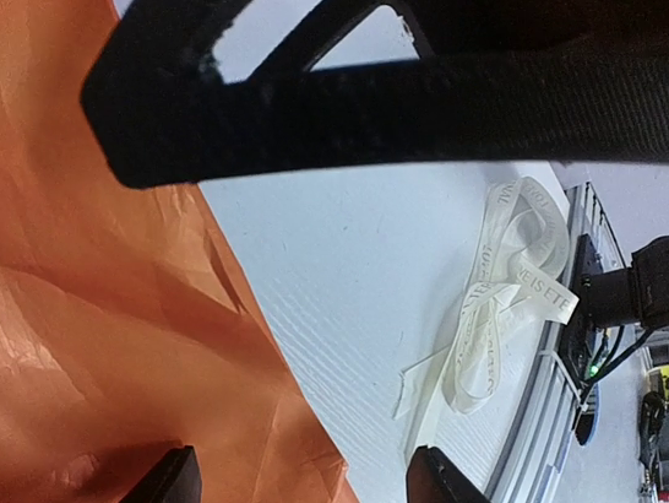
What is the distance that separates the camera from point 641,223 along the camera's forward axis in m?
0.495

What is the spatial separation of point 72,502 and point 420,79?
164 millimetres

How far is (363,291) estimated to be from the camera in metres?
0.237

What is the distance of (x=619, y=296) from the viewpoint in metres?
0.370

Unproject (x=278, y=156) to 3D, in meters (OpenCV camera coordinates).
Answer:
(-0.005, -0.009, 0.040)

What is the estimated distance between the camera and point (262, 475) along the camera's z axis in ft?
0.517

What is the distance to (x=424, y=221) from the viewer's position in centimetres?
28.8

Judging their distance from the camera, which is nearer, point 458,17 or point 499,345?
point 458,17

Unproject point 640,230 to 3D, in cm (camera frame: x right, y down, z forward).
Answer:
(45.0, -3.2, 50.1)

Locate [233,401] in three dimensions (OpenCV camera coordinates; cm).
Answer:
(-4.0, 6.0, 15.7)

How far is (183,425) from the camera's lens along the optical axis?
14.4 centimetres

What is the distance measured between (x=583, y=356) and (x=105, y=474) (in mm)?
427

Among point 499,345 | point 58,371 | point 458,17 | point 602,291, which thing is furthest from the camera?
point 602,291

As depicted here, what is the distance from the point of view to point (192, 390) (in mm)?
148

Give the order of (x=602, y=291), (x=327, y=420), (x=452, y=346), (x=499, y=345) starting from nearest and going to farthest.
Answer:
1. (x=327, y=420)
2. (x=452, y=346)
3. (x=499, y=345)
4. (x=602, y=291)

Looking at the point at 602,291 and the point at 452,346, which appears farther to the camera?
the point at 602,291

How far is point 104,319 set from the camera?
13.7 cm

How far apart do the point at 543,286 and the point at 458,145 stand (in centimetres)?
33.4

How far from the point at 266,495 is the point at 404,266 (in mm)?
160

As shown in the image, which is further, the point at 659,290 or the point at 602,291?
the point at 602,291

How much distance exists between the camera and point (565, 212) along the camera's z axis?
491 millimetres

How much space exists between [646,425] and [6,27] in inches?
34.74
